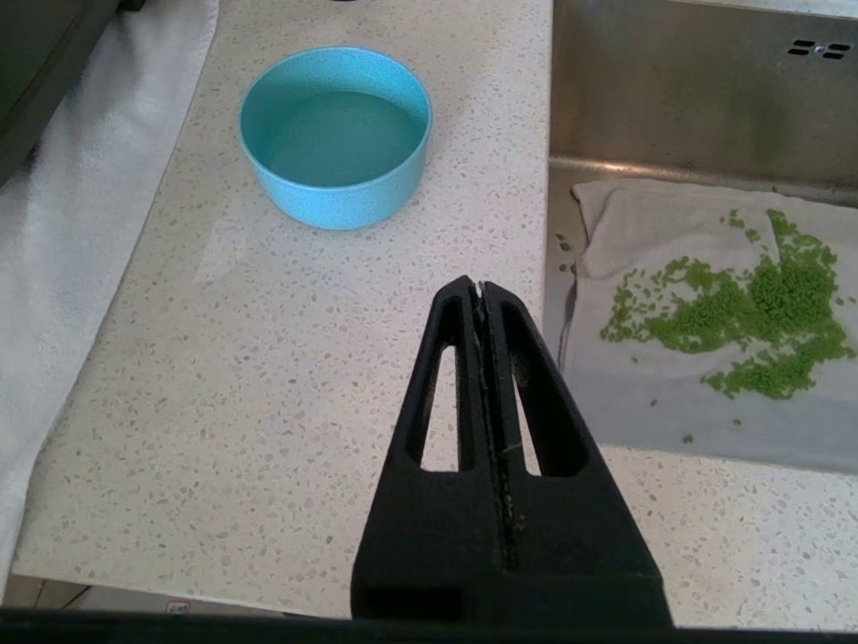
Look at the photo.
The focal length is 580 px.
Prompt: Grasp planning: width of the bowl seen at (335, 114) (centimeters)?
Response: Best guess: 10.4 cm.

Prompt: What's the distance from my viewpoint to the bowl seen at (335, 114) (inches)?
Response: Around 14.2 in.

